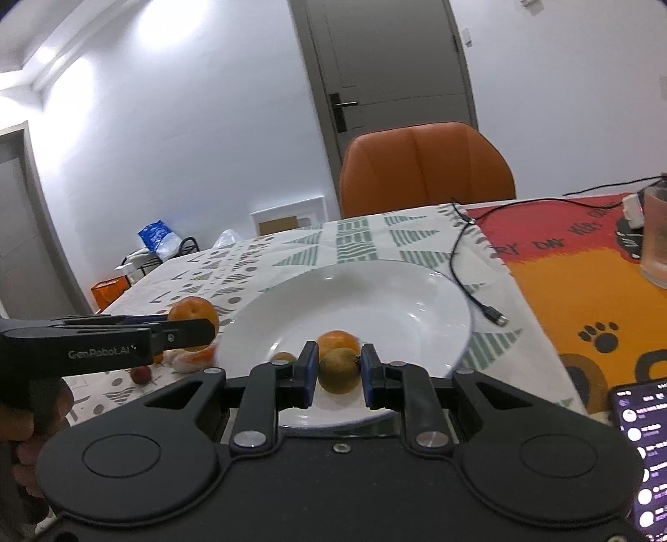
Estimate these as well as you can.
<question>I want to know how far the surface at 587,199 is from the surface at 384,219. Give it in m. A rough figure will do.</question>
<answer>0.4</answer>
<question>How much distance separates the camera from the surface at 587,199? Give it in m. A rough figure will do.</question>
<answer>0.5</answer>
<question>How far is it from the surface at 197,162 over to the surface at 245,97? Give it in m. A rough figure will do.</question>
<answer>0.5</answer>
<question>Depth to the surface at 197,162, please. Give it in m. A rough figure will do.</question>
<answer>1.7</answer>
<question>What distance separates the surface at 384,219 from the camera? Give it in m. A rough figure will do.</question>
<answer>0.6</answer>
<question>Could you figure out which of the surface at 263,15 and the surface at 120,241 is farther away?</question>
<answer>surface at 120,241</answer>
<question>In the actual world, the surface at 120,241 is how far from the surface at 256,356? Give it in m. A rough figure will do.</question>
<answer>2.4</answer>
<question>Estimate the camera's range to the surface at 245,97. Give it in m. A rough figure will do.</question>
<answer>1.5</answer>
